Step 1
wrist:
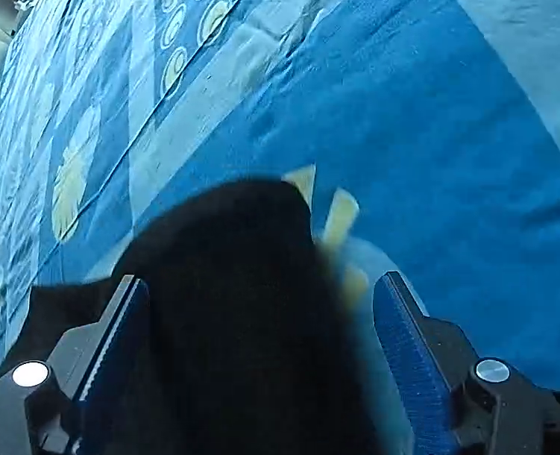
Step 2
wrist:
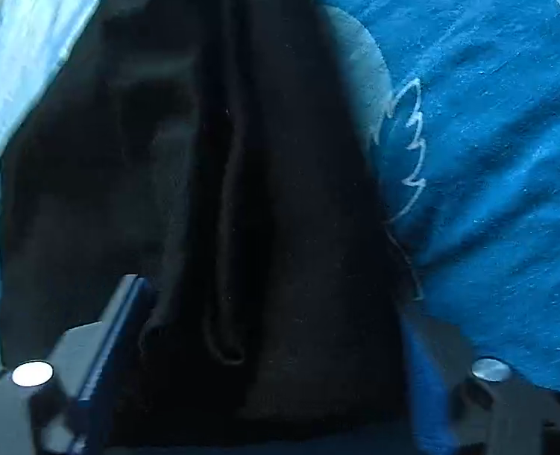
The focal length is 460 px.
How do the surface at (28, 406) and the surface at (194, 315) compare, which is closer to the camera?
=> The surface at (28, 406).
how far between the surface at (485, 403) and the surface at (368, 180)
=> 6.5 cm.
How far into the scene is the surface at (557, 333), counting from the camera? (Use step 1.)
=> 9.1 cm.
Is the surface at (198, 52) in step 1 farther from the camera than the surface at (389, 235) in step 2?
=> Yes.
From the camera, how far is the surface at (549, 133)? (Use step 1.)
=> 10.0 cm.
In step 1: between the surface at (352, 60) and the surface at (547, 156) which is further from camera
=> The surface at (352, 60).
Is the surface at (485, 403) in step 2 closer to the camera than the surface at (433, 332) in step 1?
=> Yes.
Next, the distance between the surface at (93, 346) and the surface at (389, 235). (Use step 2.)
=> 7.6 cm.
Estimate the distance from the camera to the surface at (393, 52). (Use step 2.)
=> 12.1 cm.
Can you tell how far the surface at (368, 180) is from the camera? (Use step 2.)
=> 11.8 cm.
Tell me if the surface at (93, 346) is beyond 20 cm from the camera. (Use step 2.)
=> No.
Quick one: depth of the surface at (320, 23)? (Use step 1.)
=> 17.3 cm.
